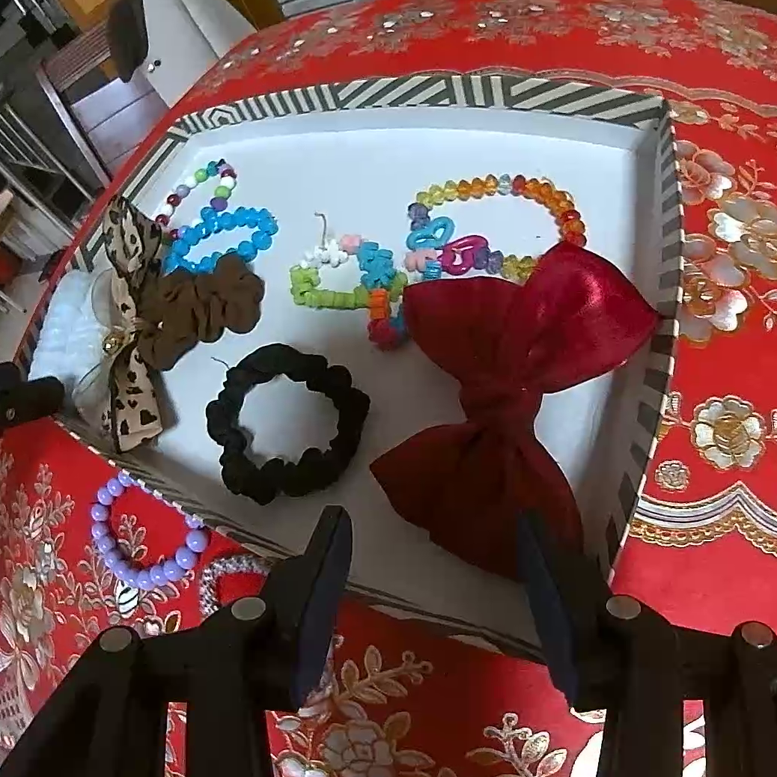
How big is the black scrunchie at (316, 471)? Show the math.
Real size ≈ 6.1 cm
Edges: (251, 499), (312, 354)
Size in pixels = √((312 − 251)² + (499 − 354)²) = 157 px
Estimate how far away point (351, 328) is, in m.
0.19
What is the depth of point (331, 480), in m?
0.16
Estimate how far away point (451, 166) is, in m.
0.21
